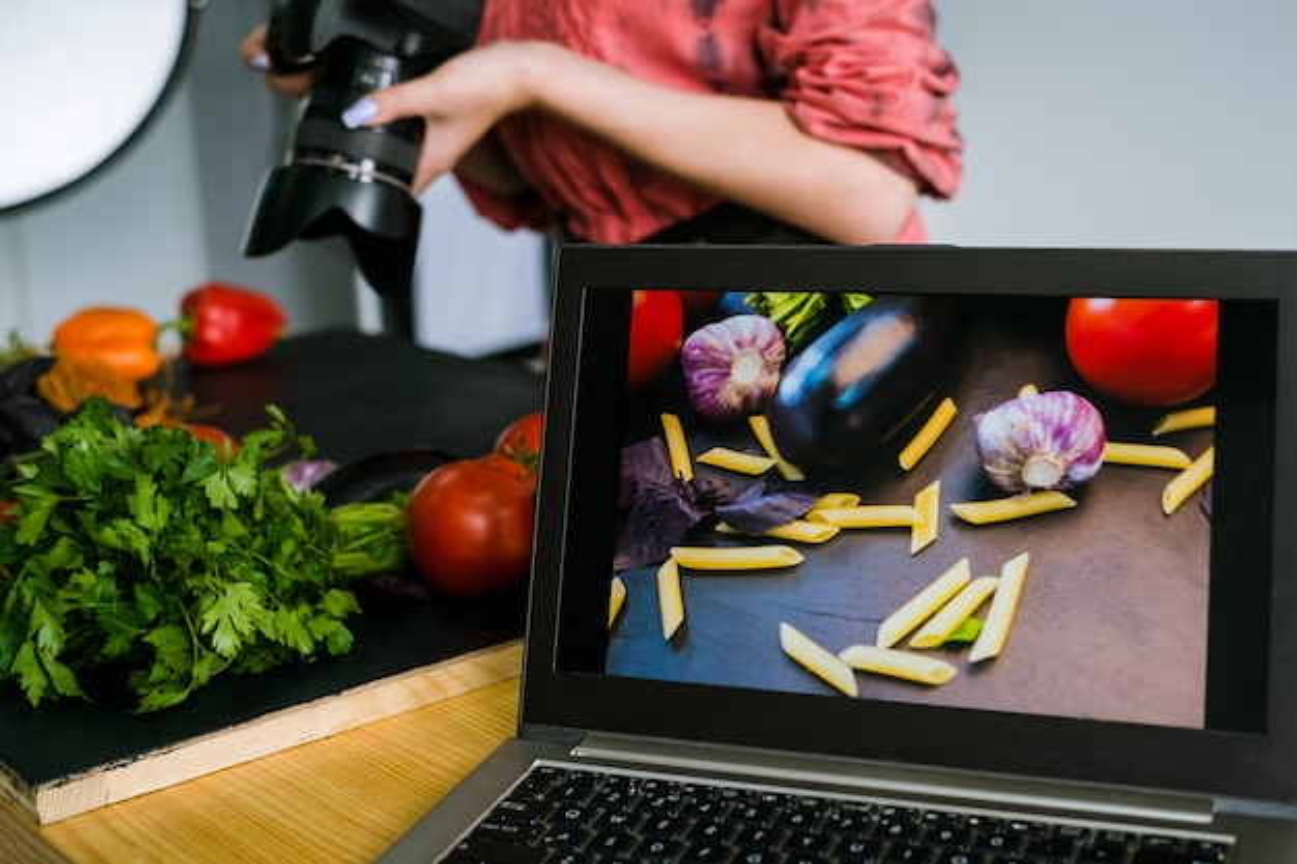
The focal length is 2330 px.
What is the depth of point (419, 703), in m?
1.133
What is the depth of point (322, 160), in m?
1.406
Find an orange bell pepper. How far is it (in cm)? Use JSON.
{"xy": [110, 340], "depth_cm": 181.1}
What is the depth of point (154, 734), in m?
1.068
